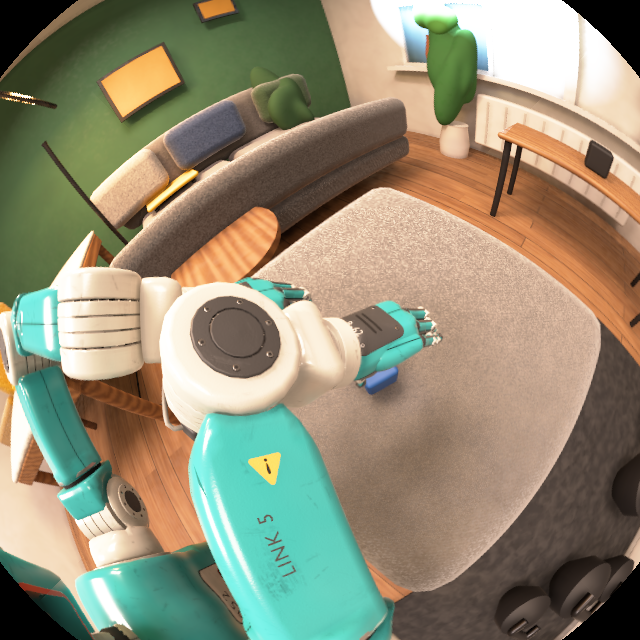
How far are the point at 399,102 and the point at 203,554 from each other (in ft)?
6.595

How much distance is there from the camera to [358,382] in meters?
0.208

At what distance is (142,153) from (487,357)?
2.030 metres

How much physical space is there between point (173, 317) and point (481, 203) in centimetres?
184.2

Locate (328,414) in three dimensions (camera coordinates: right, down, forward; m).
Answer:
(0.013, 0.143, 0.346)

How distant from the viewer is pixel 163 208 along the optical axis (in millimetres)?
1325

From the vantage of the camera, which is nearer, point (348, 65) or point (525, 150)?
point (525, 150)

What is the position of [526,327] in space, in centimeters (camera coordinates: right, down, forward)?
(36.5, 1.3, 31.8)

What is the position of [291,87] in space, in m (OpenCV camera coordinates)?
(-0.224, -1.824, 1.264)

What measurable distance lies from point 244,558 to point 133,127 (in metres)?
2.672

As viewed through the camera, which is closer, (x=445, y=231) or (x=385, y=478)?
(x=385, y=478)

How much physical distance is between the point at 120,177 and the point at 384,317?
1896mm

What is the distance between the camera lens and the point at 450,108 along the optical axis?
1.214 meters

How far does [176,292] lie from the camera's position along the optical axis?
0.125 metres

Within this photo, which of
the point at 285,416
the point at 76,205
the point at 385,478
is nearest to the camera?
the point at 285,416

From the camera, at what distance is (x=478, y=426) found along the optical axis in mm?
275

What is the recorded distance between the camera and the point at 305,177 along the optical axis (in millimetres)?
1050

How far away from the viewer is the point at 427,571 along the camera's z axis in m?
0.183

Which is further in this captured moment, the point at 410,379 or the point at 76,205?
the point at 76,205

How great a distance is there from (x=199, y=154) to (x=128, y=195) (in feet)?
1.936

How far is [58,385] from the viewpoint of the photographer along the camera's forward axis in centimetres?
14.3

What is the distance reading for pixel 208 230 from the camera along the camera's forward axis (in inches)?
35.96

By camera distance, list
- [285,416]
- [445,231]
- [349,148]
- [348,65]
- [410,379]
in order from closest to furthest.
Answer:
1. [285,416]
2. [410,379]
3. [445,231]
4. [349,148]
5. [348,65]
